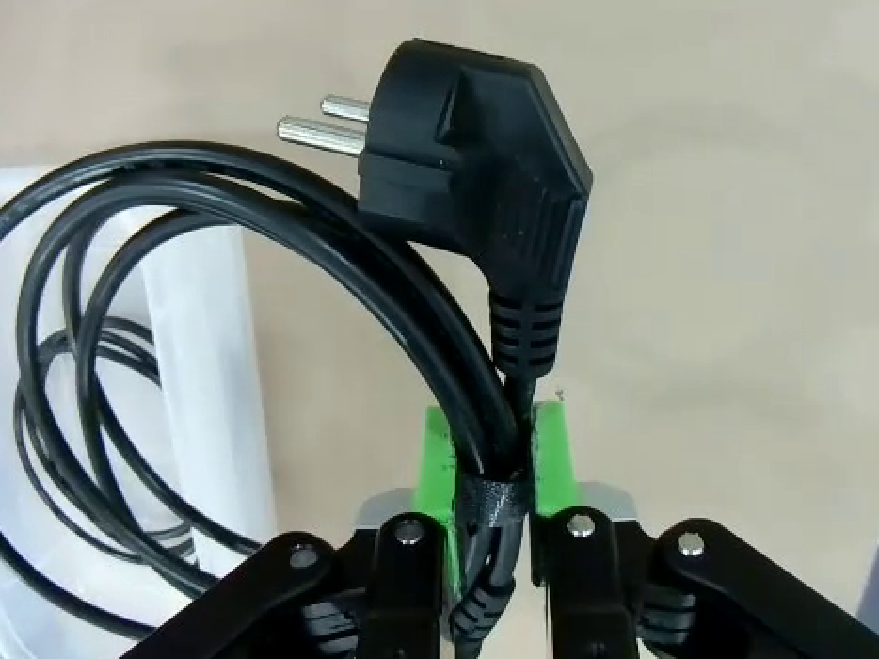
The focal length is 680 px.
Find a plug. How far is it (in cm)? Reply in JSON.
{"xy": [473, 170], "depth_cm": 11.2}
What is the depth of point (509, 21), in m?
0.310
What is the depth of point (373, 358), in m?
0.350
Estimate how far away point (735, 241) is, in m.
0.326
